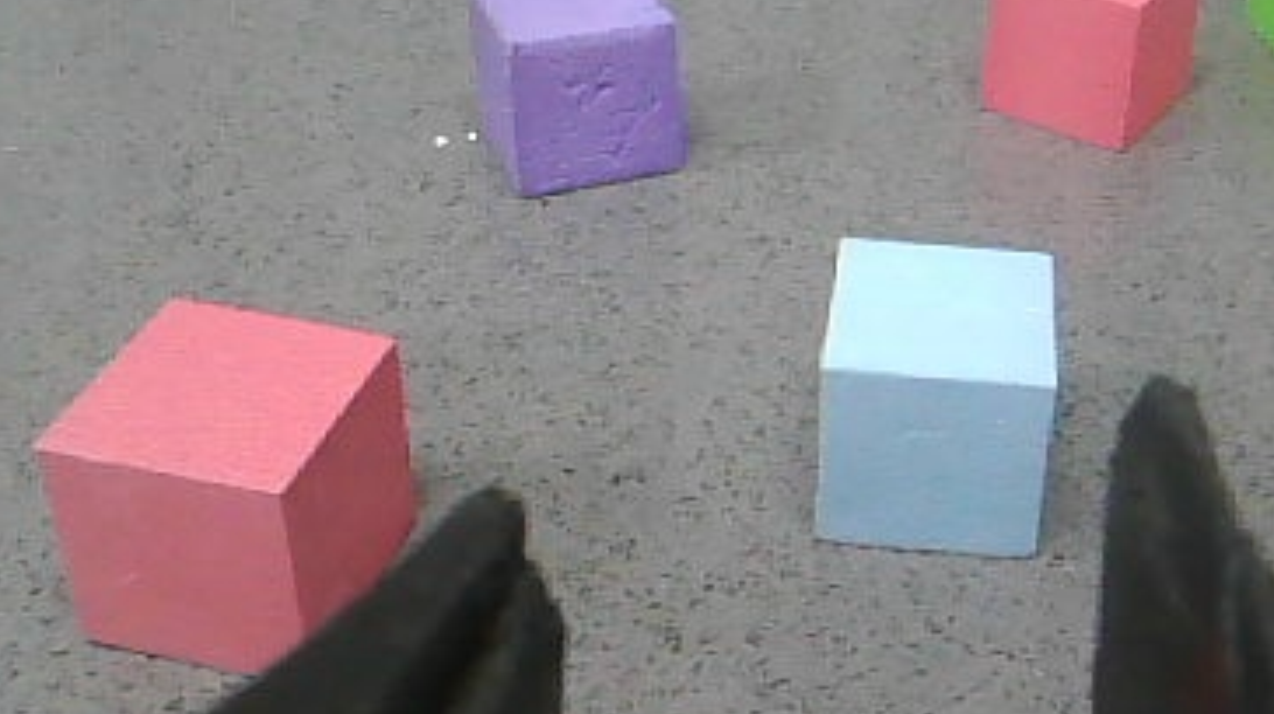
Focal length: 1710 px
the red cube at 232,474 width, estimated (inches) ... 4
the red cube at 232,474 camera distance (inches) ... 15
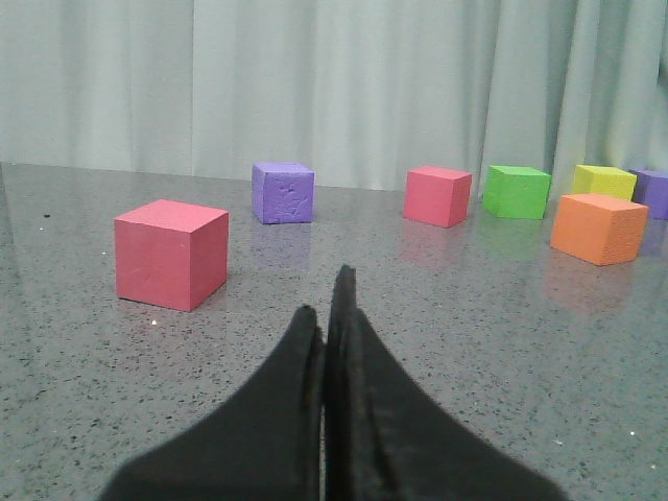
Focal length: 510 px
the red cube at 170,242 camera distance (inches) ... 14
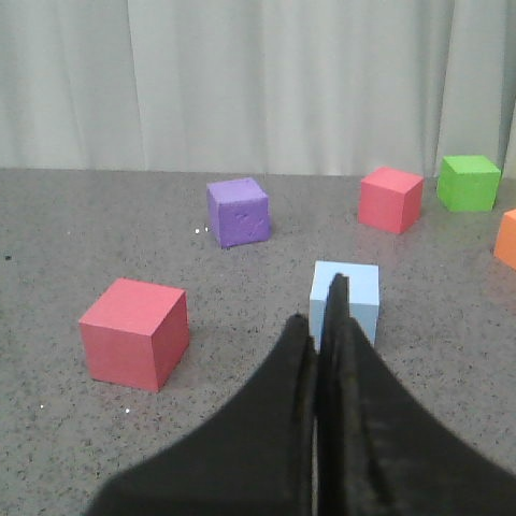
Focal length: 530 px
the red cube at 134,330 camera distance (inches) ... 16
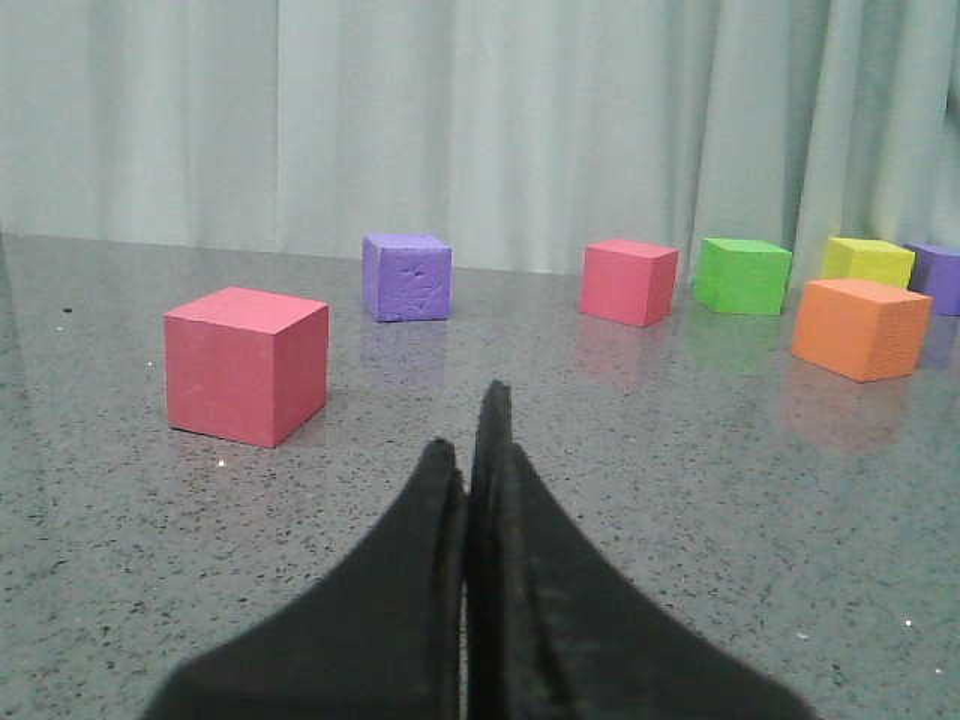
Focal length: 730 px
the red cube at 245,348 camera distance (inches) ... 14
